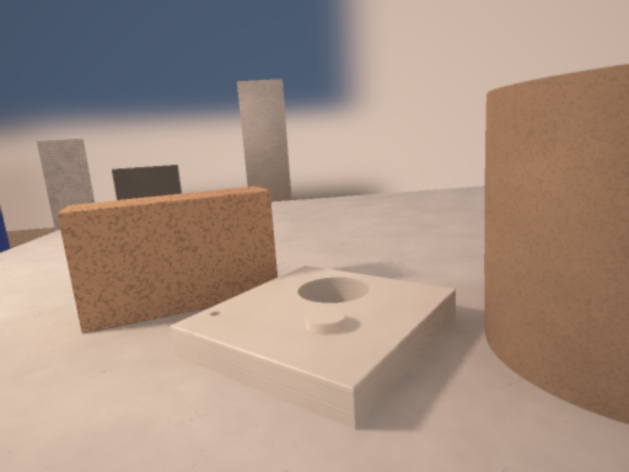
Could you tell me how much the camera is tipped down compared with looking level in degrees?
13

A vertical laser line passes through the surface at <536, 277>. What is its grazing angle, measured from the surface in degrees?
1

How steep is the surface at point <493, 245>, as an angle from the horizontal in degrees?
89

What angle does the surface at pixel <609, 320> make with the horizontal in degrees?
89

